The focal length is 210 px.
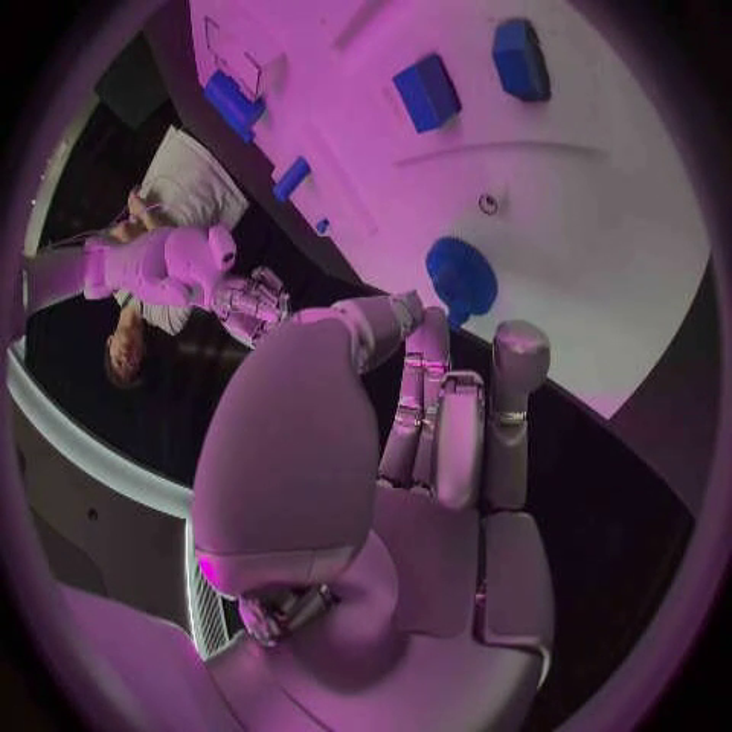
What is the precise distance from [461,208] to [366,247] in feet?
0.547

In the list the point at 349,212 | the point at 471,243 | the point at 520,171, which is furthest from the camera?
the point at 349,212

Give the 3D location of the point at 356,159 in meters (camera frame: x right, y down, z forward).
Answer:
(-0.010, -0.124, 0.127)

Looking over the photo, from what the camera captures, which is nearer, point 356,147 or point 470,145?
point 470,145

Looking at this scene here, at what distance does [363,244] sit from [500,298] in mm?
179

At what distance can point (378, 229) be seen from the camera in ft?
0.638

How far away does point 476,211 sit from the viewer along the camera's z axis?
0.096 metres

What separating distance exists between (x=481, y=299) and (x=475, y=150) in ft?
0.289

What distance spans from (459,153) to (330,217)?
19.5 centimetres

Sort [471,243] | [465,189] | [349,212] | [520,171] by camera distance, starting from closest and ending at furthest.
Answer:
[520,171], [465,189], [471,243], [349,212]

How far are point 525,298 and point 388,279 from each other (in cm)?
20.2

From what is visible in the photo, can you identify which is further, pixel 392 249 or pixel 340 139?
pixel 392 249

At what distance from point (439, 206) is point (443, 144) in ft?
0.135

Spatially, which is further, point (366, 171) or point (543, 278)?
point (366, 171)

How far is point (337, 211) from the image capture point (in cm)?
21.1

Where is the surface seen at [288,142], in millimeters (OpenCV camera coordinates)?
(-81, -180, 155)

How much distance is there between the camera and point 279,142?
0.164 m

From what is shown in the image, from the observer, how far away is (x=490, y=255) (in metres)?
0.114

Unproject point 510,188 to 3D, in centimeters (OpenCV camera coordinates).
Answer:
(6.6, -6.6, 7.0)

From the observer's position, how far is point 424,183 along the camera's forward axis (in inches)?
4.25

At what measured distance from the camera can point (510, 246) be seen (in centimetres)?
9.6

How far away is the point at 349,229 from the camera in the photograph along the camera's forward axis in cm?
23.5

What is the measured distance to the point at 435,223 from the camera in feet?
0.429
